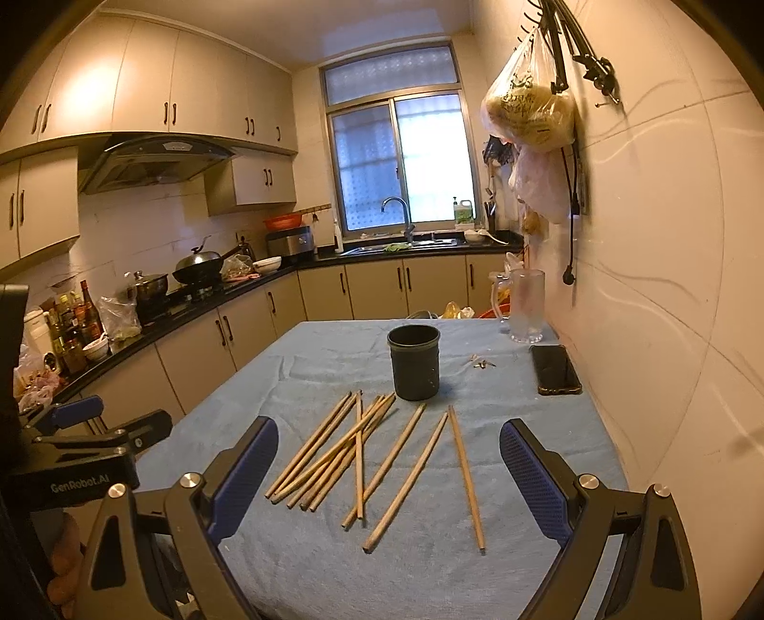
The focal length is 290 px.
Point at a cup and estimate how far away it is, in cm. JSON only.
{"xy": [413, 363], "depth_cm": 43.0}
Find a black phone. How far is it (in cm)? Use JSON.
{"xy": [554, 370], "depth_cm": 45.7}
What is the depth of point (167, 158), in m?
0.914
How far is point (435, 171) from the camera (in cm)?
197.7
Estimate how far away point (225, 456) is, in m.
0.084
